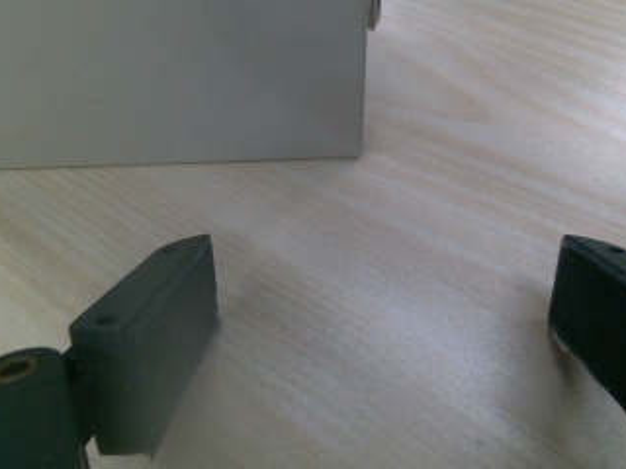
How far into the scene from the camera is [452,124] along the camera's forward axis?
133 mm

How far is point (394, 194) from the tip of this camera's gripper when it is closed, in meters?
0.022

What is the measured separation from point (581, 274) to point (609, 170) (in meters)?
0.064

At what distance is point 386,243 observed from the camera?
0.377 feet

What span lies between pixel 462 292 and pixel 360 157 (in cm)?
5.1

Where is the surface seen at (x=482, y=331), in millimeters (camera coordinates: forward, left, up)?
(102, -42, -24)

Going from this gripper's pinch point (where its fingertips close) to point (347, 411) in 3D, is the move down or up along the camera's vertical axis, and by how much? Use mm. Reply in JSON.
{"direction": "down", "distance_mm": 34}

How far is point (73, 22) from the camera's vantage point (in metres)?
0.090

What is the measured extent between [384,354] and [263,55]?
80mm

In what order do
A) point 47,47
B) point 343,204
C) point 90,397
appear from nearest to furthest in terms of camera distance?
point 90,397, point 47,47, point 343,204

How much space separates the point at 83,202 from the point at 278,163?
5.8 centimetres

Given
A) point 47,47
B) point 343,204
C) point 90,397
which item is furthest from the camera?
point 343,204

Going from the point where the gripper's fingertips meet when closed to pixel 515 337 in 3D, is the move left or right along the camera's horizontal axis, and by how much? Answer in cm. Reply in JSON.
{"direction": "right", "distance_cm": 3.2}

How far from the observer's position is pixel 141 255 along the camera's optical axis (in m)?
0.119

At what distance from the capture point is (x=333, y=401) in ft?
0.318

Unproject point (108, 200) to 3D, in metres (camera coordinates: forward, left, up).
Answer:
(0.129, 0.059, 0.010)

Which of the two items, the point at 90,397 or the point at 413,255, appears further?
the point at 413,255

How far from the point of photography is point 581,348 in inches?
3.03

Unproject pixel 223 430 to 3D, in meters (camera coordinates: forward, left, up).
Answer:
(0.096, 0.020, -0.044)

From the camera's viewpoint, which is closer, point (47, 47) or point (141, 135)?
point (47, 47)

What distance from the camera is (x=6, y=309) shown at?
115 millimetres

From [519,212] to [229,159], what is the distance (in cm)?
8.6

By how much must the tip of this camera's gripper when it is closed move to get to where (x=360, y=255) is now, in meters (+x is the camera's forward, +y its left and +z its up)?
(0.003, 0.004, 0.001)

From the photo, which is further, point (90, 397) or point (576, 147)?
point (576, 147)

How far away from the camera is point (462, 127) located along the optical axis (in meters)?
0.132

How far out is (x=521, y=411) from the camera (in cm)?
9.2
